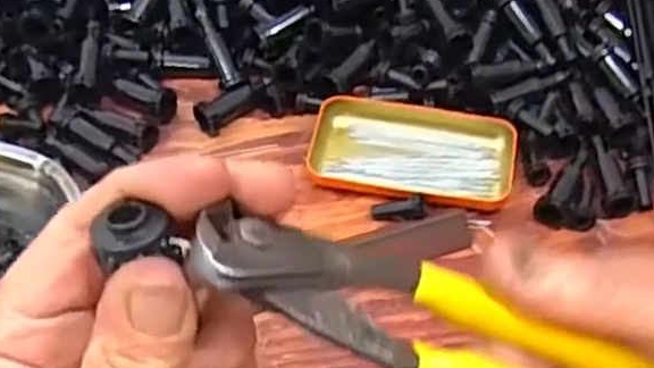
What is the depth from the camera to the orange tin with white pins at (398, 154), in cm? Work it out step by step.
Edges: (310, 139), (516, 168)
True span parallel to the image plane ≈ 15.0 cm
Apparent span = √((516 − 310)² + (168 − 139)²) = 208 px
Focal length ≈ 780 px
Distance from the camera = focal length × true span / apparent span = 780 × 15.0 / 208 = 56.2 cm
